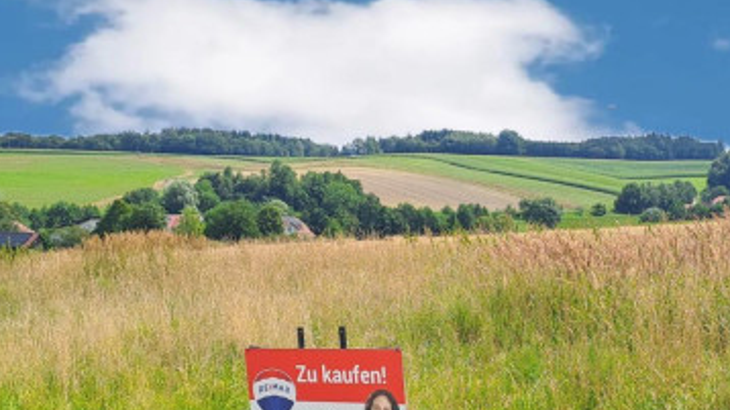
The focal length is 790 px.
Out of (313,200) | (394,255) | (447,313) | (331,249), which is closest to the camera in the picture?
(447,313)

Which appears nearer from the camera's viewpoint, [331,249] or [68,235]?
[331,249]

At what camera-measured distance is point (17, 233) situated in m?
77.1

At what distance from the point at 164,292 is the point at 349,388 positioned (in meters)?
11.3

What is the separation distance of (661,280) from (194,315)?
20.0 feet

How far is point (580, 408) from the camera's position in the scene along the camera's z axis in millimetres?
6043

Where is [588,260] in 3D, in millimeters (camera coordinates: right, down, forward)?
(2621, 648, 8933)

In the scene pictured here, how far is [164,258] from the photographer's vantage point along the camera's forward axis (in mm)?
17616

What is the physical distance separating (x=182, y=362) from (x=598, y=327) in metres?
4.48

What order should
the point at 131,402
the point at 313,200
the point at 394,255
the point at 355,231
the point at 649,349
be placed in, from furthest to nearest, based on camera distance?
the point at 313,200
the point at 355,231
the point at 394,255
the point at 131,402
the point at 649,349

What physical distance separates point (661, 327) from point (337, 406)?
439 centimetres

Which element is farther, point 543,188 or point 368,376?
point 543,188

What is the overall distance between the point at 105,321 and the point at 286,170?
71.5 metres

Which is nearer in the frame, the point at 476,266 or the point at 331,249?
the point at 476,266

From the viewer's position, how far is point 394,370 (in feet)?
10.6

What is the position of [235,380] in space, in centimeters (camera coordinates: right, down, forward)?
(-126, 178, 825)

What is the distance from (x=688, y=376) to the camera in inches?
227

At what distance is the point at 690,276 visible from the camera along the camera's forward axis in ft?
25.5

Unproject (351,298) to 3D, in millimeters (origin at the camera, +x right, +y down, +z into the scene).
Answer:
(-143, 1317, 11123)

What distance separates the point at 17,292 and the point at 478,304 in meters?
10.2

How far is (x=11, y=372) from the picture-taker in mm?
8908

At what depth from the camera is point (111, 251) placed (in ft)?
60.3

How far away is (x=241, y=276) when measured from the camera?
48.2 feet
